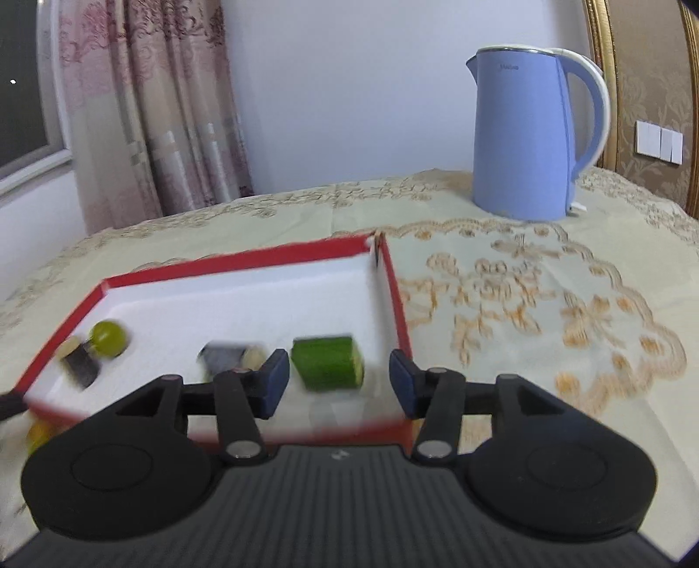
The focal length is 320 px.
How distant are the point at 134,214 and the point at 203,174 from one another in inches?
11.35

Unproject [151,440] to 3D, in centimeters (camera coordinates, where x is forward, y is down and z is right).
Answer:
(5.3, 3.4, -3.9)

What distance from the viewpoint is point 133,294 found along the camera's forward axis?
0.313 metres

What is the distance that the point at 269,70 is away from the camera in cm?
102.6

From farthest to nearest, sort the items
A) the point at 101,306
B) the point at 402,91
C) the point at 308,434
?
the point at 402,91 → the point at 101,306 → the point at 308,434

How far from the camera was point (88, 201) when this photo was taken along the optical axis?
0.747 metres

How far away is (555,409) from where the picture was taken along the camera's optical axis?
63 millimetres

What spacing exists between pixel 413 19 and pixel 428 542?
1104 millimetres

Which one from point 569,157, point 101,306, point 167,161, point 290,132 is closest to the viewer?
point 101,306

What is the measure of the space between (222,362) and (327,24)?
1.128 m

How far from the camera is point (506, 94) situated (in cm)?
31.5

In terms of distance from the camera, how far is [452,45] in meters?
0.742

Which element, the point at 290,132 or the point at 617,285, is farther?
the point at 290,132

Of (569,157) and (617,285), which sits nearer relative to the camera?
(617,285)

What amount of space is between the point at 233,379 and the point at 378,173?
1.073 m

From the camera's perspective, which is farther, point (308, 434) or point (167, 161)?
point (167, 161)

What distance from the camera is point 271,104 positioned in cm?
109.7

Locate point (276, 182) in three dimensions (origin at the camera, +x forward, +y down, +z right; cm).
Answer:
(125.7, -37.9, -24.8)

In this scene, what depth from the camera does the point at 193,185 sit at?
90.8 centimetres

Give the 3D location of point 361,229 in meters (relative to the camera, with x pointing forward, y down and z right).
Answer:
(0.386, -0.057, 0.027)

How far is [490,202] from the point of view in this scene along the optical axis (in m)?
0.396

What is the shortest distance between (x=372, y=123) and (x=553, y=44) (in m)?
0.657

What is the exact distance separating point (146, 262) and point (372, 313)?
0.345 m
